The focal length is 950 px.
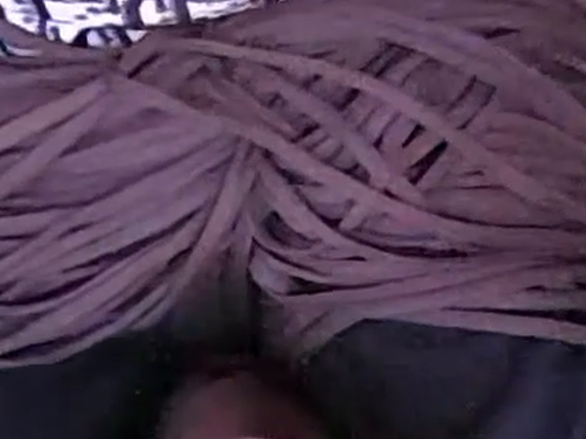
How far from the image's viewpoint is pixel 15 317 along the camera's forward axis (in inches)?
12.96

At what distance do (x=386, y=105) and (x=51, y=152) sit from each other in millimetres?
108

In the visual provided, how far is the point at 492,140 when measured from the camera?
310 millimetres

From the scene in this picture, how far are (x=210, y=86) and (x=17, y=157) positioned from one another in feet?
0.216

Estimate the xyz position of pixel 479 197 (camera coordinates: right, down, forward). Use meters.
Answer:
(0.061, -0.007, 0.310)

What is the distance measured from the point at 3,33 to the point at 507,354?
0.206m

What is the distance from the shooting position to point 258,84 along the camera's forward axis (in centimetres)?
30.9

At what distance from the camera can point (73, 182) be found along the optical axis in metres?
0.316

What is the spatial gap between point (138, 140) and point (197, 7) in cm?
4.6

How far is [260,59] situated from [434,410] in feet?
0.437

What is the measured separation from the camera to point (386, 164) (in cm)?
29.7

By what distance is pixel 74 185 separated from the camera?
1.039 ft

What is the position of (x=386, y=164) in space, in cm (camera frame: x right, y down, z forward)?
(2.9, -1.7, 29.7)

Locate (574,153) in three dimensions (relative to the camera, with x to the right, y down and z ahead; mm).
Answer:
(97, -22, 324)

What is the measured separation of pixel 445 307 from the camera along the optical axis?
32.4 centimetres

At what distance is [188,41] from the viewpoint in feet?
1.024

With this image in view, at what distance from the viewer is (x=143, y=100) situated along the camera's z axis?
300 millimetres
